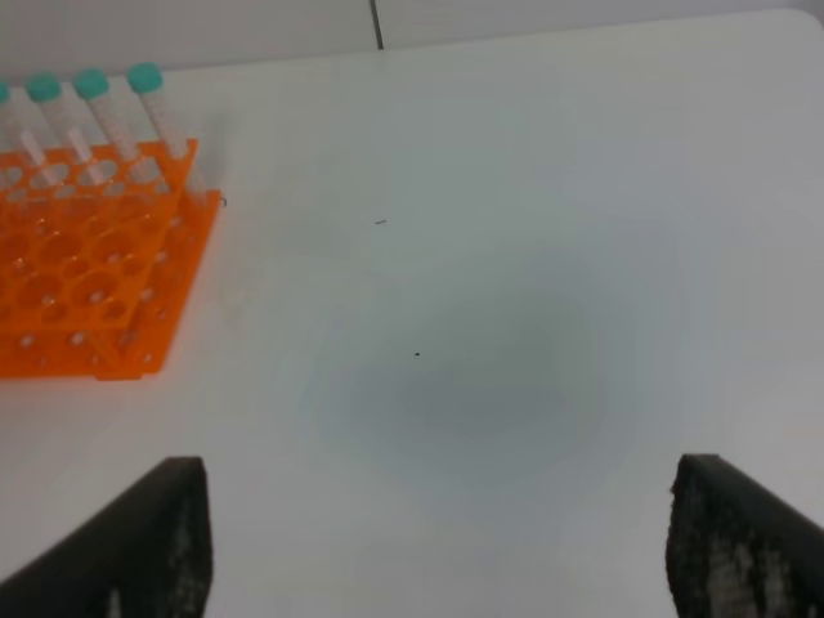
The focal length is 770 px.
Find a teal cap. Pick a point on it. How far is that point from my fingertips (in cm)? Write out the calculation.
Where the fingertips would meet: pixel (439, 512), depth ≈ 12.0 cm
Teal cap: pixel (144, 76), depth ≈ 49.5 cm
Forward = object depth − fingertip depth = 49.5 − 12.0 = 37.5 cm
Right of the fingertips ≈ -17.2 cm
Down from the fingertips ≈ -18.1 cm
Distance = √(forward² + right² + down²) = √(37.5² + (-17.2)² + (-18.1)²) = 45.1 cm
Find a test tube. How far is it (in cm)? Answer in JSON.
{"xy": [44, 89], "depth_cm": 50.1}
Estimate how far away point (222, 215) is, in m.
0.58
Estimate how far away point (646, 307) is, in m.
0.47
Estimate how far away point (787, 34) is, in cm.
63.2
